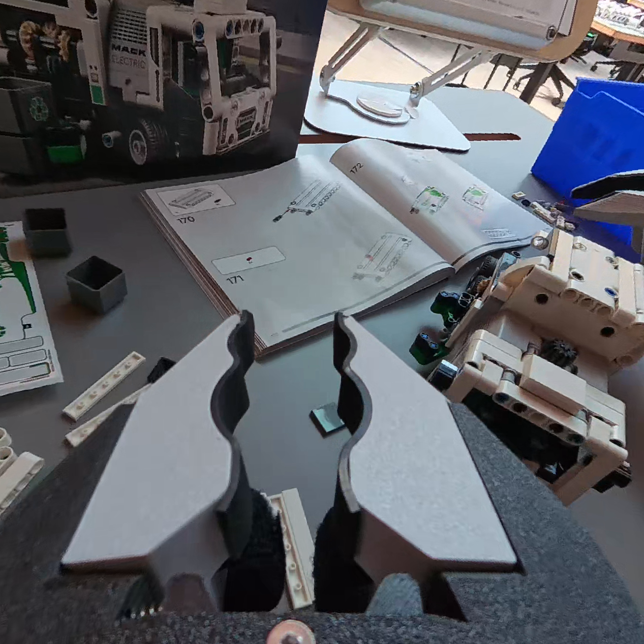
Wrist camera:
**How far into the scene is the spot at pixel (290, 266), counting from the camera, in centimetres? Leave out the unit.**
30.2

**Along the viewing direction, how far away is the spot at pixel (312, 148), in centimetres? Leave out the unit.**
45.8

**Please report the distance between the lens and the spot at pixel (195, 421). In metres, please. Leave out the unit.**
0.086

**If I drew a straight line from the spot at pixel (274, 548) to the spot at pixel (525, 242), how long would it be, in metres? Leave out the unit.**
0.381

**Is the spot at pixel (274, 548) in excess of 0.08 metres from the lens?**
yes

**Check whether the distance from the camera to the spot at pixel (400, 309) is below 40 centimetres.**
yes

